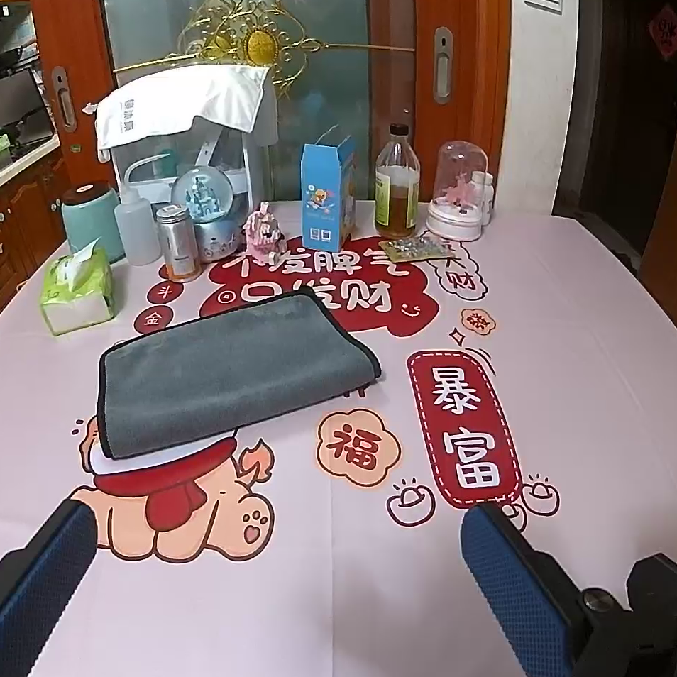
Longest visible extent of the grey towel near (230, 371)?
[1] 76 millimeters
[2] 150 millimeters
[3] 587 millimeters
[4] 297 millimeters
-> 4
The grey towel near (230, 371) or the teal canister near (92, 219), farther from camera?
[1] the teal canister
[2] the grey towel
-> 1
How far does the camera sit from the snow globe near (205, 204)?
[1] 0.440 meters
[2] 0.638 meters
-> 2
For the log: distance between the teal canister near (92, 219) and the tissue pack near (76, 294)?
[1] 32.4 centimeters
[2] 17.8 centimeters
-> 2
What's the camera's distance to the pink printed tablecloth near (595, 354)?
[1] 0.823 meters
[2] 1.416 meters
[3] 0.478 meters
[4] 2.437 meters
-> 3
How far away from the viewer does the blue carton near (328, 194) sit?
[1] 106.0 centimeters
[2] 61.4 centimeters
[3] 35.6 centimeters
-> 2
